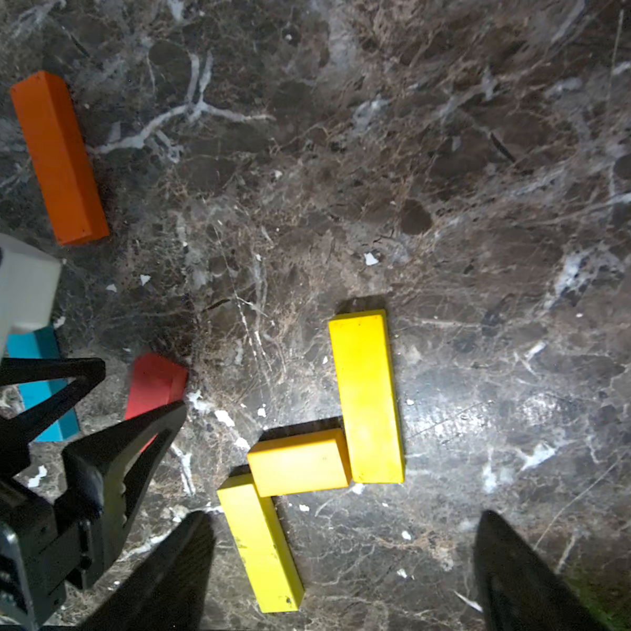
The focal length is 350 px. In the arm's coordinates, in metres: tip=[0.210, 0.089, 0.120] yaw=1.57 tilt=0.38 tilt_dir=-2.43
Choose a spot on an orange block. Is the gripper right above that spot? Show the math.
Orange block: at (59, 158)
Where the gripper would land: (389, 389)
Gap right in the image ≈ -0.203 m
Gap up in the image ≈ 0.119 m
Image right, in the arm's axes = (cos(yaw), sin(yaw)) = (cos(1.57), sin(1.57)) = (0.001, 1.000)
Image up, in the arm's axes = (-sin(yaw), cos(yaw)) = (-1.000, 0.001)
Move = gap right · image right + gap up · image up = -0.203 · (0.001, 1.000) + 0.119 · (-1.000, 0.001) = (-0.119, -0.203) m
Target = tip + move = (0.210, 0.089) + (-0.119, -0.203) = (0.091, -0.114) m
Distance to move = √((-0.119)² + (-0.203)²) = 0.235 m
Lined up (within 0.02 m)? 0.235 ≥ 0.02, so no
